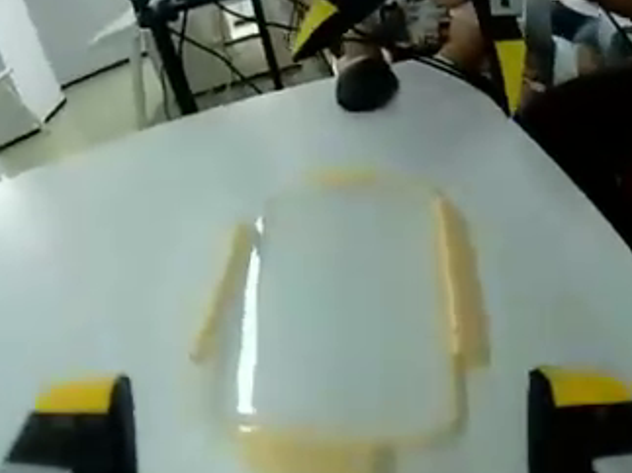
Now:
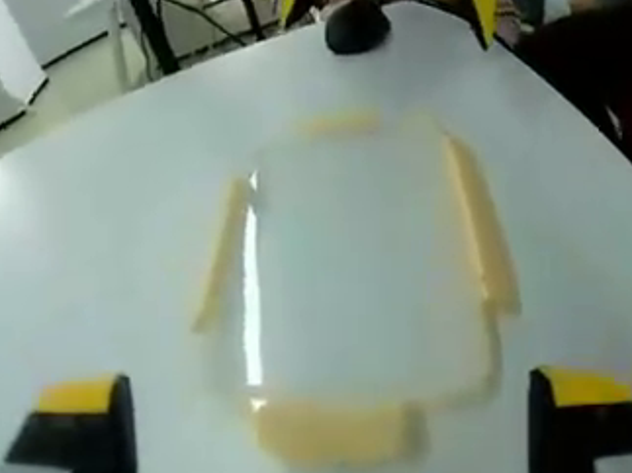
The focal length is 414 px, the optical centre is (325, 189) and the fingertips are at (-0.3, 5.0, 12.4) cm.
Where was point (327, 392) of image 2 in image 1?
[313, 425]
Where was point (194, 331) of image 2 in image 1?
[193, 360]
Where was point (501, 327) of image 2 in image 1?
[469, 379]
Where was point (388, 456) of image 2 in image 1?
out of view
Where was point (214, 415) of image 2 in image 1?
[208, 438]
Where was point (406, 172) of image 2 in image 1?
[399, 229]
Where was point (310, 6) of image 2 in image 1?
[322, 47]
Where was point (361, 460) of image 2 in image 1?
out of view
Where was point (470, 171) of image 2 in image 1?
[457, 231]
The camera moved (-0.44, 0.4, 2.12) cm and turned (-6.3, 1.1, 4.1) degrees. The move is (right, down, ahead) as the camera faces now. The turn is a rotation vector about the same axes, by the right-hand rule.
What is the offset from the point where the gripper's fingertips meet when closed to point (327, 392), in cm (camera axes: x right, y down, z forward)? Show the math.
In image 1: (313, 425)
Lens distortion: too large to triangulate
Depth by eye: about 17.1 cm
Right of the camera: about 0.1 cm
Down from the camera: about 9.2 cm
From the fingertips = (right, down, depth) - fingertips = (0.1, 9.2, 17.1) - (-0.3, 5.0, 12.4) = (0.4, 4.2, 4.7) cm
Between the fingers? no
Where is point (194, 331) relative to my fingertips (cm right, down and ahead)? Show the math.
In image 1: (193, 360)
Lens distortion: too large to triangulate
Depth by eye: about 20.6 cm
Right of the camera: about -7.1 cm
Down from the camera: about 7.7 cm
From the fingertips = (right, down, depth) - fingertips = (-7.1, 7.7, 20.6) - (-0.3, 5.0, 12.4) = (-6.8, 2.7, 8.2) cm
Between the fingers? no
